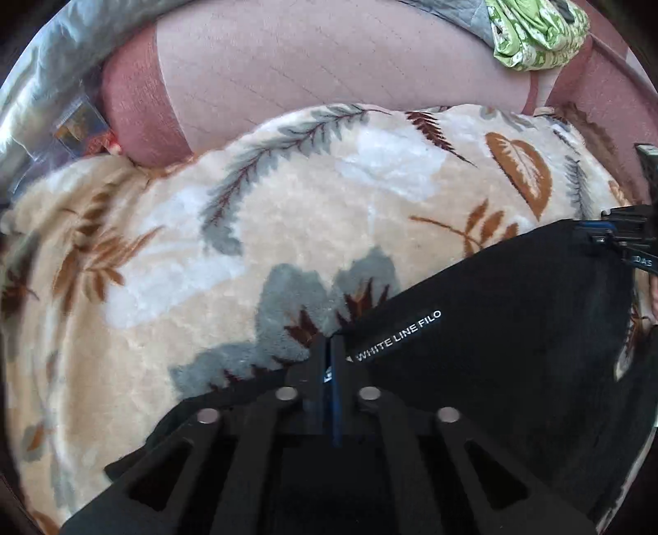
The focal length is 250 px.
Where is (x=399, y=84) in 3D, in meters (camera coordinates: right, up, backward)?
(0.093, 0.248, -0.249)

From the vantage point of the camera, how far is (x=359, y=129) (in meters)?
0.22

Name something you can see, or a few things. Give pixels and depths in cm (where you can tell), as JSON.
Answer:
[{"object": "grey quilt", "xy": [61, 61]}, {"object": "pink quilted mattress", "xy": [309, 61], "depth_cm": 20.1}, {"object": "leaf-patterned fleece blanket", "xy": [246, 226], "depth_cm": 16.7}, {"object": "bunched green patterned cloth", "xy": [534, 29]}]

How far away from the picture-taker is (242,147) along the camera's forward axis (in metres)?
0.21

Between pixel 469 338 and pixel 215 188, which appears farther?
pixel 215 188

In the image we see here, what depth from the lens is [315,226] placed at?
16.5cm

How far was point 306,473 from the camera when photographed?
0.10 meters

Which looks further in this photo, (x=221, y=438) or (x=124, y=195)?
(x=124, y=195)

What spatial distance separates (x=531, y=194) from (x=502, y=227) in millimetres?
94

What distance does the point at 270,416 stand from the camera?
6.7cm

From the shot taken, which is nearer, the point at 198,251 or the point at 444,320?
the point at 444,320

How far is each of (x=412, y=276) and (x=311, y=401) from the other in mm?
100

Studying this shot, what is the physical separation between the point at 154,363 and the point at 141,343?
18 mm

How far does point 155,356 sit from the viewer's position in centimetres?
12.4

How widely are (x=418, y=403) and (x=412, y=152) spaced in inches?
7.88

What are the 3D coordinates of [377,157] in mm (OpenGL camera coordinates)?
(43, 102, -198)

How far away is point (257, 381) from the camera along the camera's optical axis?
0.394ft

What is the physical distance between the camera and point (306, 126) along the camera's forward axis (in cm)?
22.3
